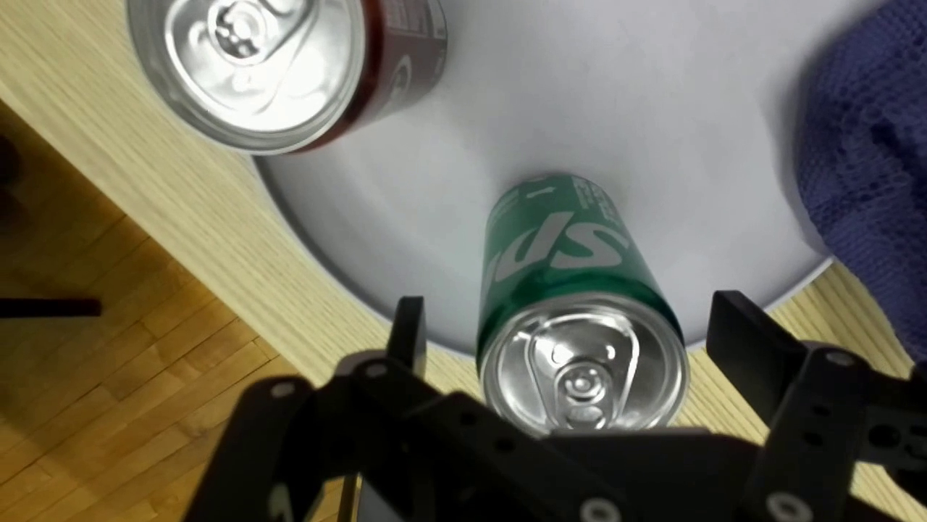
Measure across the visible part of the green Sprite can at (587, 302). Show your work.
Real size ≈ 4.8 cm
Edges: (481, 310), (663, 297)
Apparent size = sqrt((663 - 481)^2 + (310 - 297)^2) = 182 px
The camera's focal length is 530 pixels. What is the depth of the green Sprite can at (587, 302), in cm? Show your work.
Depth = focal length * real size / apparent size = 530 * 4.8 / 182 = 14.0 cm
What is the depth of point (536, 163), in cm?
22.3
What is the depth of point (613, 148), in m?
0.218
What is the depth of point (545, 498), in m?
0.071
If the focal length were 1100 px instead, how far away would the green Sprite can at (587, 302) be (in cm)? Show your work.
Depth = focal length * real size / apparent size = 1100 * 4.8 / 182 = 29.0 cm
